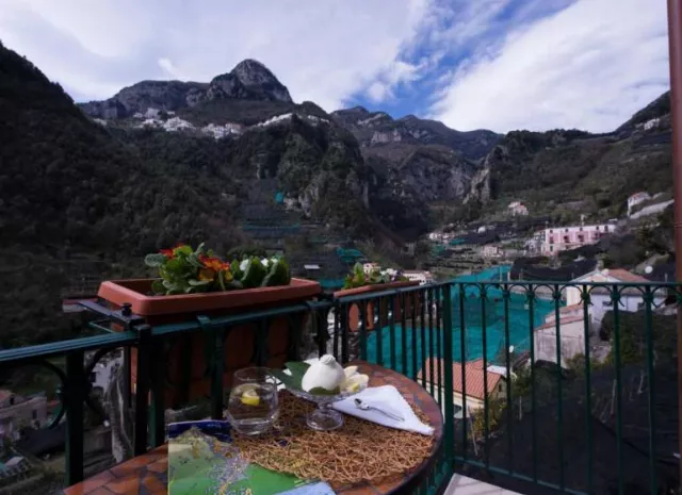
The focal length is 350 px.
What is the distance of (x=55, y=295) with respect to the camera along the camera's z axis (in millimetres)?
20562

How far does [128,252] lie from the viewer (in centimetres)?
2784

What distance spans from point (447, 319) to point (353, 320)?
650mm

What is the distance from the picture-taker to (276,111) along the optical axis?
207 ft

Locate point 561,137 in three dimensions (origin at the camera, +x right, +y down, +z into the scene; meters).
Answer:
(33.98, -16.95, 53.75)

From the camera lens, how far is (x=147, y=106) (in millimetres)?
66062

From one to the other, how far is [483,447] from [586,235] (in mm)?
37034

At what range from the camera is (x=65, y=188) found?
30.2 m

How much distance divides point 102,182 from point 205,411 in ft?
125

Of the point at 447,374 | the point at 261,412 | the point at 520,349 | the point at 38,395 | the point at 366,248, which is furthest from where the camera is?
the point at 366,248

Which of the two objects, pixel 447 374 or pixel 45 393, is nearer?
pixel 447 374

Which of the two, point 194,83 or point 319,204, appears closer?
point 319,204

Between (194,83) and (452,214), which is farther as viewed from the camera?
(194,83)

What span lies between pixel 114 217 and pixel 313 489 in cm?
3574

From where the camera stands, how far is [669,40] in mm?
1749

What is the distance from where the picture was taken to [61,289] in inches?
841

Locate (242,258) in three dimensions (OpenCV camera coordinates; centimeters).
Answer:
(-46, 5, 161)

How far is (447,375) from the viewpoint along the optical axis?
2125 millimetres

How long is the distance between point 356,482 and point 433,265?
128ft

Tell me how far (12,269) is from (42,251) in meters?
3.65

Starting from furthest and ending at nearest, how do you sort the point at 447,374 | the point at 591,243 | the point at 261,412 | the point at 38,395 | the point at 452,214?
1. the point at 452,214
2. the point at 591,243
3. the point at 38,395
4. the point at 447,374
5. the point at 261,412

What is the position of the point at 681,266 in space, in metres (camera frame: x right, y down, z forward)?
(1.58, 0.09, 1.62)

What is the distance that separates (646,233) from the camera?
14.0m
